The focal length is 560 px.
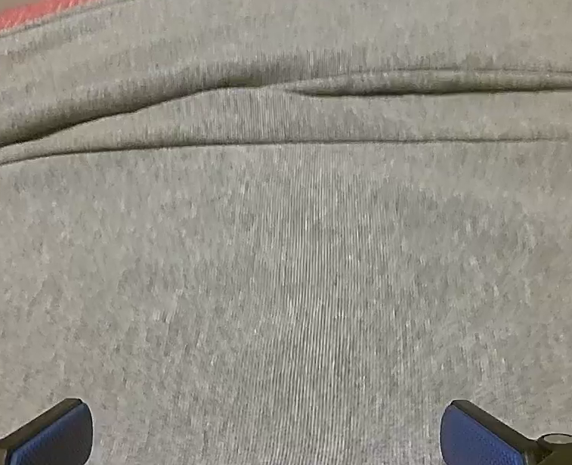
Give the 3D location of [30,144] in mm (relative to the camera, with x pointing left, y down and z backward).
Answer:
(158, -57, -322)

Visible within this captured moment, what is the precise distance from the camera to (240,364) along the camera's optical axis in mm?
215

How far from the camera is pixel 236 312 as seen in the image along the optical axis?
0.761 feet

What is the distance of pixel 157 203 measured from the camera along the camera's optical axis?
28.6 cm

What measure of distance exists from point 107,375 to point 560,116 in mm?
288

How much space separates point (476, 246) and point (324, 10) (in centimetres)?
27.2

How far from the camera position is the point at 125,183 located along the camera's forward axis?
0.30m

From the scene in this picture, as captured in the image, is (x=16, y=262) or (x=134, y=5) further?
(x=134, y=5)

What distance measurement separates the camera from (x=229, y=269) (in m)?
0.25

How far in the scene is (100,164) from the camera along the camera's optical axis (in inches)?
12.11

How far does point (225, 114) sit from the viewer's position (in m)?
0.31

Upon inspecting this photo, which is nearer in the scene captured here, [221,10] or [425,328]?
[425,328]

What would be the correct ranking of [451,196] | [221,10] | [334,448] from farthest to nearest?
[221,10] → [451,196] → [334,448]

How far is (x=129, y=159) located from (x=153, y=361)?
133 millimetres

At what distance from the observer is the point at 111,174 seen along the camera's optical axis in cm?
30.4

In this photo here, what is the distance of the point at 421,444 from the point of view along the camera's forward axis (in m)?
0.18

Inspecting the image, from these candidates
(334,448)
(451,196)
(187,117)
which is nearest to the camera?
(334,448)

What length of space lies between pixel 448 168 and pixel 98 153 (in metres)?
0.19

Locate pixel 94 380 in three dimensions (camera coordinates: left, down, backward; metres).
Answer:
(0.080, 0.061, -0.218)

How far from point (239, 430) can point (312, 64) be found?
22.9 centimetres

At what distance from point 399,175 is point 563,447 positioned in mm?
203

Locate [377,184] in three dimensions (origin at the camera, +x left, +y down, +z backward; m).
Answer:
(-0.044, -0.023, -0.268)

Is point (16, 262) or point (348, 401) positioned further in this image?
point (16, 262)
